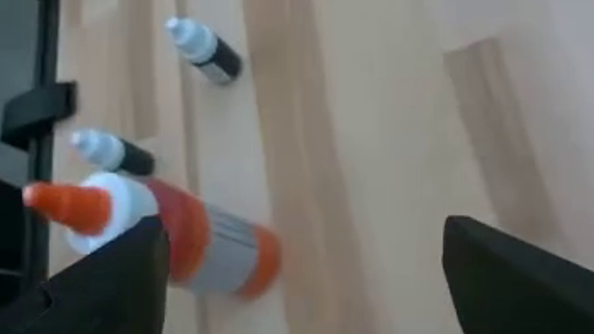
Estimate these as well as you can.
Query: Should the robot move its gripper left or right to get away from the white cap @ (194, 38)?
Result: Right
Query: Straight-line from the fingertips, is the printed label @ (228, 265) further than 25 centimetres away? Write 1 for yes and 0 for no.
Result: 0
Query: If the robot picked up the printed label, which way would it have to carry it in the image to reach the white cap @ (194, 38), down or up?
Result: Up
